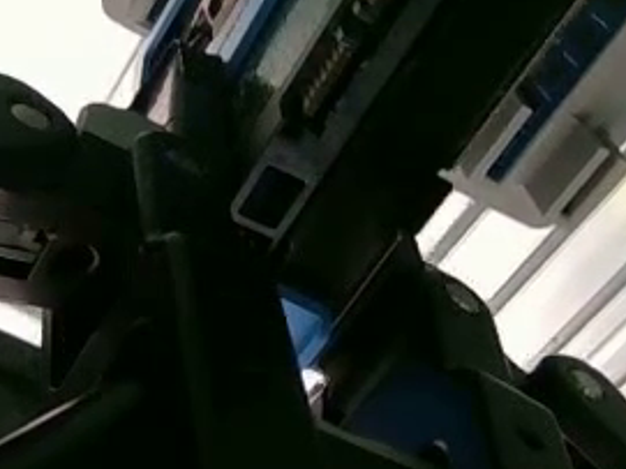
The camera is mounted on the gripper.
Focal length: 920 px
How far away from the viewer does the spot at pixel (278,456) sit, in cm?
Roughly 7.7 cm
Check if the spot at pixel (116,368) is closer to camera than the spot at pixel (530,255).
Yes
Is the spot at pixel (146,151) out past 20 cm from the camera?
No
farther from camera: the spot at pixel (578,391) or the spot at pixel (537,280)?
The spot at pixel (537,280)
